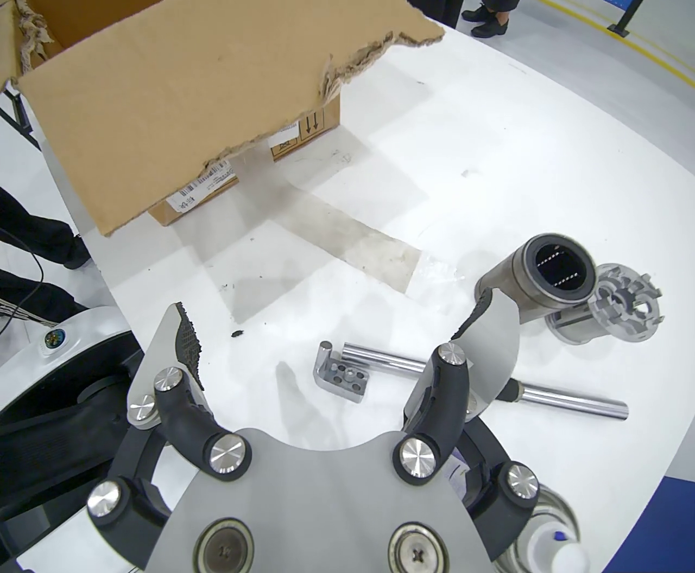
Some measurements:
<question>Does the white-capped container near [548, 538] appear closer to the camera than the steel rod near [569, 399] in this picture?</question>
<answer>yes</answer>
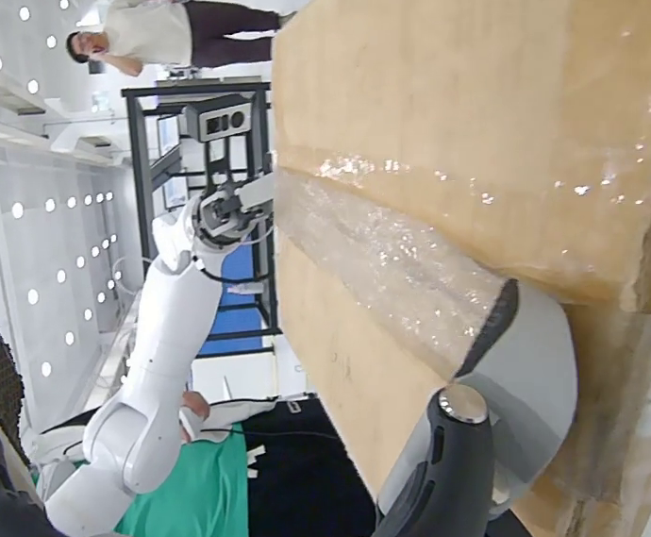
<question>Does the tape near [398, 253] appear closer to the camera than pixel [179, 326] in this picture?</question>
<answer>yes</answer>
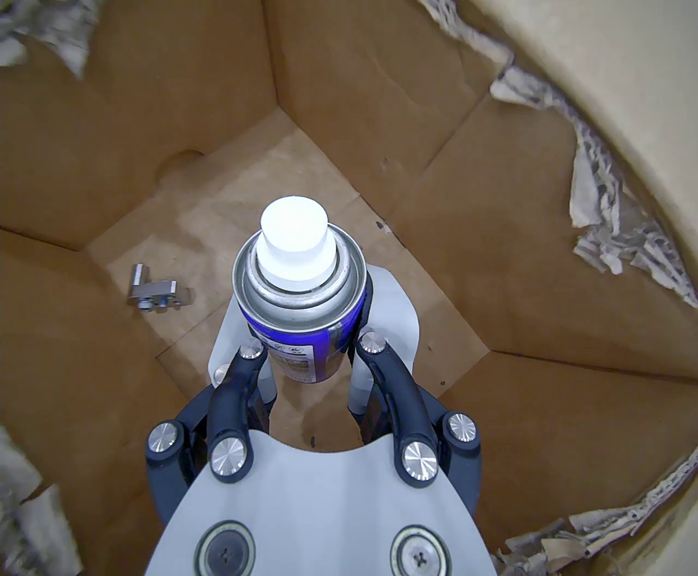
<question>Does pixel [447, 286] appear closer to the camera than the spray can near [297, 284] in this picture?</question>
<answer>no</answer>
